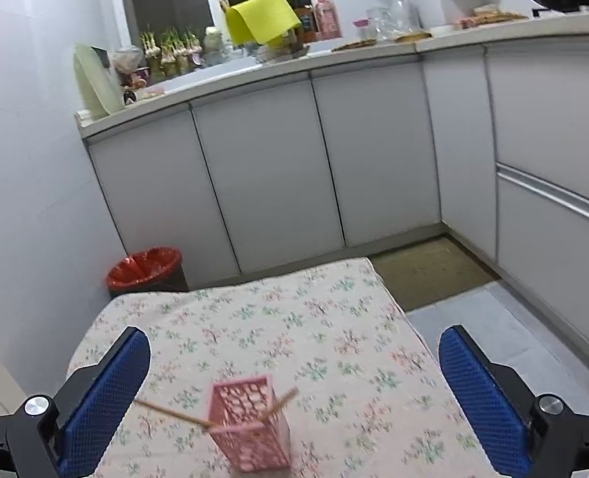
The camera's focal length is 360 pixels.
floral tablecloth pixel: (354, 317)
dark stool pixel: not found
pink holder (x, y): (250, 426)
